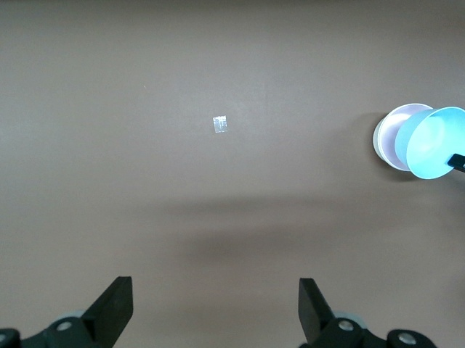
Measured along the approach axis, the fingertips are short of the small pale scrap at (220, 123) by 39 cm.
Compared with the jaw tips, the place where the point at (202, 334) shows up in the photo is lower.
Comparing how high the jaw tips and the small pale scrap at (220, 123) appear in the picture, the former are lower.
